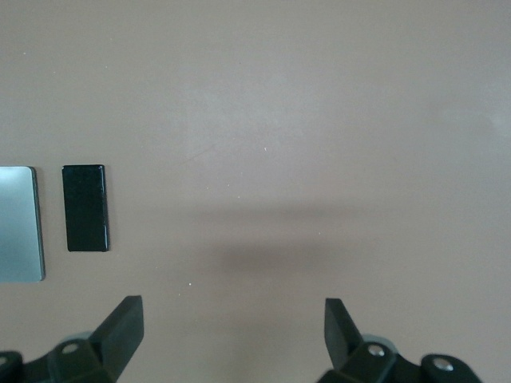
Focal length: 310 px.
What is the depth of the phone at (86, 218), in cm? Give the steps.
Real span ~ 15.7 cm
Edges: (83, 165), (89, 251)
Span in pixels = sqrt((89 - 83)**2 + (251 - 165)**2) = 86 px
Distance from the camera = focal length * real span / span in pixels = 310 * 15.7 / 86 = 56.6 cm
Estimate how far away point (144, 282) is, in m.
0.572
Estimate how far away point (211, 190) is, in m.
0.555
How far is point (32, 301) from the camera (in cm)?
57.4
